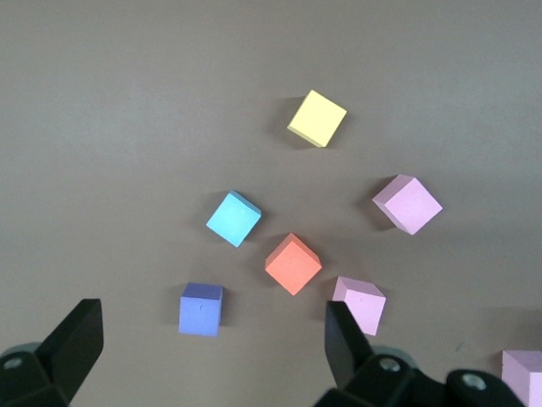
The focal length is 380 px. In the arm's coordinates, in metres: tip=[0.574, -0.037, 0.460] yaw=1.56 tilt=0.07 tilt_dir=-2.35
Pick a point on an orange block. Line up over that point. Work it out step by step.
Orange block: at (291, 265)
Spot straight below the gripper: (245, 209)
Offset right in the picture ≈ 0.068 m
Offset up in the picture ≈ -0.084 m
Picture right, in the arm's axes = (cos(yaw), sin(yaw)) = (cos(1.56), sin(1.56)) = (0.011, 1.000)
Picture up, in the arm's axes = (-sin(yaw), cos(yaw)) = (-1.000, 0.011)
Move = offset right × picture right + offset up × picture up = 0.068 × (0.011, 1.000) + (-0.084) × (-1.000, 0.011) = (0.085, 0.067) m
Target = tip + move = (0.574, -0.037) + (0.085, 0.067) = (0.659, 0.030) m
Distance to move = √(0.085² + 0.067²) = 0.108 m
Already lined up (within 0.02 m)? 0.108 ≥ 0.02, so no
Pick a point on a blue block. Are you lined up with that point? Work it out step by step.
Blue block: at (235, 218)
Spot straight below the gripper: (245, 209)
Offset right in the picture ≈ -0.014 m
Offset up in the picture ≈ -0.012 m
Picture right, in the arm's axes = (cos(yaw), sin(yaw)) = (cos(1.56), sin(1.56)) = (0.011, 1.000)
Picture up, in the arm's axes = (-sin(yaw), cos(yaw)) = (-1.000, 0.011)
Move = offset right × picture right + offset up × picture up = -0.014 × (0.011, 1.000) + (-0.012) × (-1.000, 0.011) = (0.012, -0.014) m
Target = tip + move = (0.574, -0.037) + (0.012, -0.014) = (0.586, -0.051) m
Distance to move = √(0.012² + (-0.014)²) = 0.018 m
Lined up (within 0.02 m)? 0.018 < 0.02, so yes
